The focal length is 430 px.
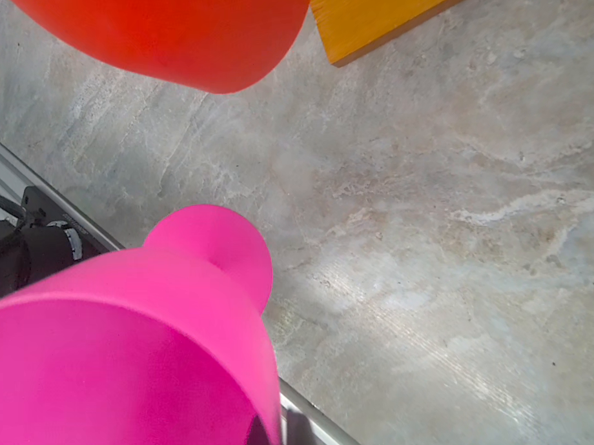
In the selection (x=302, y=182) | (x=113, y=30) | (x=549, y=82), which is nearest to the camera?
(x=113, y=30)

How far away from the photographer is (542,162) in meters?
0.285

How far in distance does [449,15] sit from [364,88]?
7.4 cm

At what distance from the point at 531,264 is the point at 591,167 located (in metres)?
0.068

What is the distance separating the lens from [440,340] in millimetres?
330

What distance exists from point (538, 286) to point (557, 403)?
72 millimetres

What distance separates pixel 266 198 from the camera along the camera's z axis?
38.4cm

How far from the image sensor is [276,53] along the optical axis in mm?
157

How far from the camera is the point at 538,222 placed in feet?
0.953

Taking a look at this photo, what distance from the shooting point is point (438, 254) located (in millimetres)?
322

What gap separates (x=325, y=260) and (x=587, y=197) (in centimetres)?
18.6

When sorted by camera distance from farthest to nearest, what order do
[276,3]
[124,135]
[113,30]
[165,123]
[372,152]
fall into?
[124,135] > [165,123] > [372,152] > [276,3] > [113,30]

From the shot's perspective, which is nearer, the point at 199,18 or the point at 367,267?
the point at 199,18

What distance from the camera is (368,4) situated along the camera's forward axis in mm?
302

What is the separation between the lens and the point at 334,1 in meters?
0.313

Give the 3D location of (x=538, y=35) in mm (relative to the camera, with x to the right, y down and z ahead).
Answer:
(153, -113, 276)

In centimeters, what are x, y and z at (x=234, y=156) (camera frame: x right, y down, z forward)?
(-5.9, -5.8, 39.4)

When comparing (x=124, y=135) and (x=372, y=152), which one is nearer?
(x=372, y=152)

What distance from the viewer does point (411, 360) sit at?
0.341 metres

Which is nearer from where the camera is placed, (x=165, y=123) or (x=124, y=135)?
(x=165, y=123)

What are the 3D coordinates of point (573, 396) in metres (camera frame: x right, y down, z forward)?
(0.177, 0.104, 0.295)

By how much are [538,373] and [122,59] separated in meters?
0.309

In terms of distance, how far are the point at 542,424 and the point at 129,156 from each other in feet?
1.388
